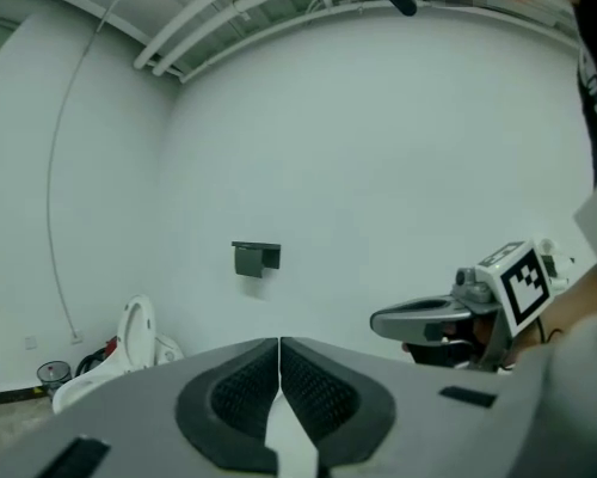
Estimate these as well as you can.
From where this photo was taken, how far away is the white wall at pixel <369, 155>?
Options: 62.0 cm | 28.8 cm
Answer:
62.0 cm
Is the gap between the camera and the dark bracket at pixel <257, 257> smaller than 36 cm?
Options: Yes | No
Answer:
No
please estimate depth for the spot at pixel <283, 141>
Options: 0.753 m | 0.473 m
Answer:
0.753 m
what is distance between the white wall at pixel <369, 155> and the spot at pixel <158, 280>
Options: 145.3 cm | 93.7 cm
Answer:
145.3 cm
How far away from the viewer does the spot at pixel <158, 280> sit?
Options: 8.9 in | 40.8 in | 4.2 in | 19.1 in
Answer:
40.8 in
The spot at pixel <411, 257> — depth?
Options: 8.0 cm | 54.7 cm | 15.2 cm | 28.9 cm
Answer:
54.7 cm
